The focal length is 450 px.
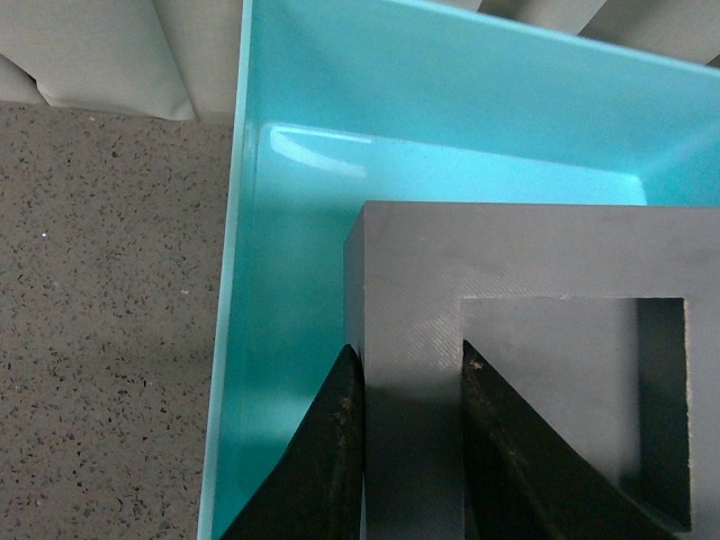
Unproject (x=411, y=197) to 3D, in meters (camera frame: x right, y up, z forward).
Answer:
(0.034, 0.052, 0.294)

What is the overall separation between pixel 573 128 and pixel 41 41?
299 millimetres

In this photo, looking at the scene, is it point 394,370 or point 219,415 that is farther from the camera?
point 219,415

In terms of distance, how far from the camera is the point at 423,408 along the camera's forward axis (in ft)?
0.287

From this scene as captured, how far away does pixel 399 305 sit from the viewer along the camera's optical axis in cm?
8.9

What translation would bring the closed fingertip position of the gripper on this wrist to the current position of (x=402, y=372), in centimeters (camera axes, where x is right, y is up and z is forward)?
(-0.2, 0.0, -1.4)

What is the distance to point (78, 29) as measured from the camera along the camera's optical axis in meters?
0.199

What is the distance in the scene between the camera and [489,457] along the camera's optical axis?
78mm

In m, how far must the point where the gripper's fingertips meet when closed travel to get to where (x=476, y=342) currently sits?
0.017

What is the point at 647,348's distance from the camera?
10.5 centimetres

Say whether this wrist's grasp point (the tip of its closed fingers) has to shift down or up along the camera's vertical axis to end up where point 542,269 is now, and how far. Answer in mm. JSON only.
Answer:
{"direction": "up", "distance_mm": 20}

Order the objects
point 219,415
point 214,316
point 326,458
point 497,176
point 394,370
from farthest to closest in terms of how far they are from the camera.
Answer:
point 497,176 → point 214,316 → point 219,415 → point 394,370 → point 326,458

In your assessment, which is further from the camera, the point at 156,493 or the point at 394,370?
the point at 156,493

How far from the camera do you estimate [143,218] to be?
0.253 meters

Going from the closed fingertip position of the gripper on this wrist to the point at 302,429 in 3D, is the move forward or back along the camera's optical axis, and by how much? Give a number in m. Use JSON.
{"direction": "back", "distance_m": 0.028}

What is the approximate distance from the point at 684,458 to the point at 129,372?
0.228 meters

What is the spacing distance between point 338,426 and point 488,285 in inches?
1.65

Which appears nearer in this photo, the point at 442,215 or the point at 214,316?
the point at 442,215

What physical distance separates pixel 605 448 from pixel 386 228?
0.247 ft

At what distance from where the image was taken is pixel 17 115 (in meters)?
0.251

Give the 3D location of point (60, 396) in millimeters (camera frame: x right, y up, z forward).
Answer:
(-145, -58, 216)

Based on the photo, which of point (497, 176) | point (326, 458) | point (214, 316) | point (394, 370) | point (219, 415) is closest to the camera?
point (326, 458)

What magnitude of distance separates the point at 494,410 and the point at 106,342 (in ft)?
0.705

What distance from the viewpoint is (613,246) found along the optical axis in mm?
96

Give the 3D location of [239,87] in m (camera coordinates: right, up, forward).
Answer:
(-0.048, 0.075, 0.177)

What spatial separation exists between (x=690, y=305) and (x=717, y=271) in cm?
1.0

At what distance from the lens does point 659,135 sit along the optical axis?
0.998 ft
